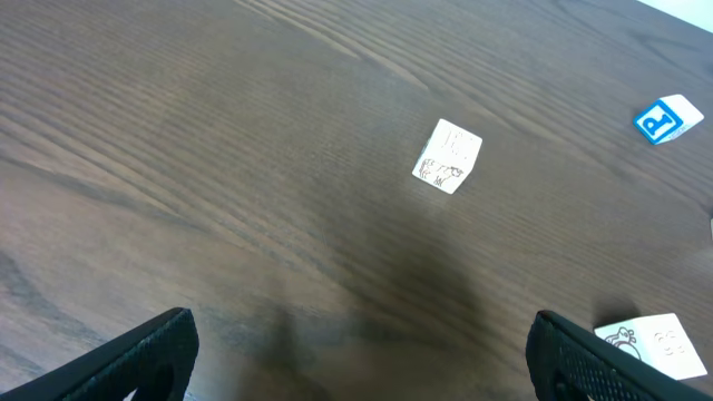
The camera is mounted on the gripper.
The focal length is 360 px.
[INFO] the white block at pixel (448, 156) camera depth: 21.7 cm.
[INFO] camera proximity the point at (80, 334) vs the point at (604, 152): The point at (80, 334).
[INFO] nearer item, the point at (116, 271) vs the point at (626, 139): The point at (116, 271).
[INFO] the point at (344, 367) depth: 17.4 cm.
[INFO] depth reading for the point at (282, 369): 16.8 cm.
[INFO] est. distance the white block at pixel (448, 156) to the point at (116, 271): 18.6 cm.
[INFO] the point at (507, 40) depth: 35.2 cm.
